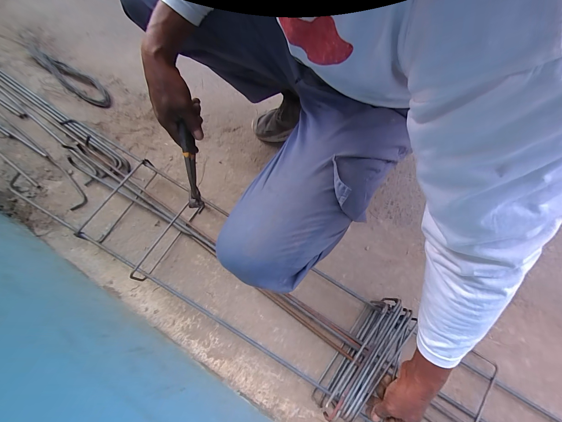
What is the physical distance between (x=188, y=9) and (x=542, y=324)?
0.97m

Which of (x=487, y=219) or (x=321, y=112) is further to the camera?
(x=321, y=112)

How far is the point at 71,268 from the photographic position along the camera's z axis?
0.61 meters

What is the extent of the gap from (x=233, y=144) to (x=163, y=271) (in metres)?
0.41

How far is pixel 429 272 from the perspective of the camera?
348 millimetres

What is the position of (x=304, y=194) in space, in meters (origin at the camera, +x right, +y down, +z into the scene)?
(0.033, -0.023, 0.347)

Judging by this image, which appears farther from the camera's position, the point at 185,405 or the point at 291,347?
the point at 291,347

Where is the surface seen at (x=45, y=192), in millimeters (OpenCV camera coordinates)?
(-660, -53, 698)

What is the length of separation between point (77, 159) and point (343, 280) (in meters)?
0.82

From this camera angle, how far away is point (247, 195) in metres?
0.39

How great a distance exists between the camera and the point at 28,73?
79.9 cm

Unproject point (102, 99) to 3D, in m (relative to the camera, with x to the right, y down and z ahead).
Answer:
(-0.589, -0.367, 0.819)

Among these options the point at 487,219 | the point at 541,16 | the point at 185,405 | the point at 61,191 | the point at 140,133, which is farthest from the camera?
the point at 140,133

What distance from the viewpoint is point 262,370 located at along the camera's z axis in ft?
1.83

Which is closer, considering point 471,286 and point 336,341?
point 471,286

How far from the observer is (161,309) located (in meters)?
0.60

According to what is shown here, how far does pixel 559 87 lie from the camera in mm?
132

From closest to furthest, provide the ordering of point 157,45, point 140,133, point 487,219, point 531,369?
point 487,219, point 157,45, point 531,369, point 140,133

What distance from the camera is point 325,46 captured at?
26.2 centimetres

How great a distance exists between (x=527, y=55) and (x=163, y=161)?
799 mm

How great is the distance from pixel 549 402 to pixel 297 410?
539 mm

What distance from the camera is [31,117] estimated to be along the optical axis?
77.3cm
